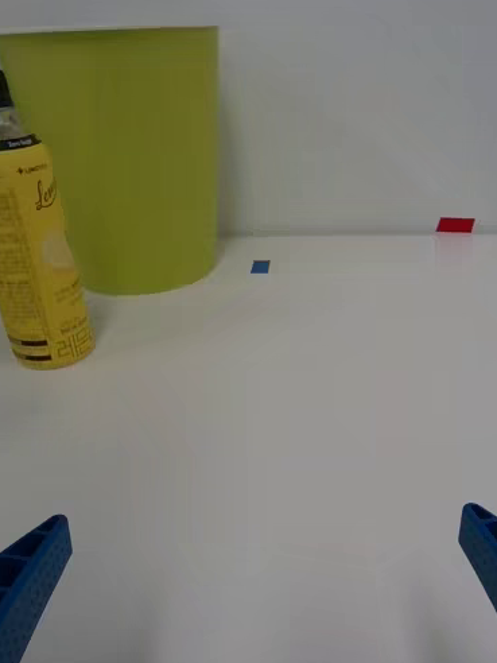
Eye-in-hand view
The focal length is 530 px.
Kindly provide the distance between the light green bin at x=113, y=156 and the yellow bottle at x=24, y=229. Use centimeters. Approximately 13.5 centimeters.
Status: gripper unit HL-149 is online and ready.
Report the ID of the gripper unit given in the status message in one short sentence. The gripper unit's ID is HL-149.
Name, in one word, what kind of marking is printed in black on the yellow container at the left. Text
The yellow bottle at x=24, y=229 is it farther from camera than the light green bin at x=113, y=156? (yes/no) no
How far away does point x=134, y=336 sit from the point where this was shot in centimeters? Point x=134, y=336 sits about 47.0 centimeters away.
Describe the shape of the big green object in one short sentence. It is roughly cylindrical with a flat-looking top edge.
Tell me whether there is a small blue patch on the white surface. Yes, there is one.
Which of point x=189, y=194 and point x=365, y=477 is at the front, depth-wise? Point x=365, y=477, it seems.
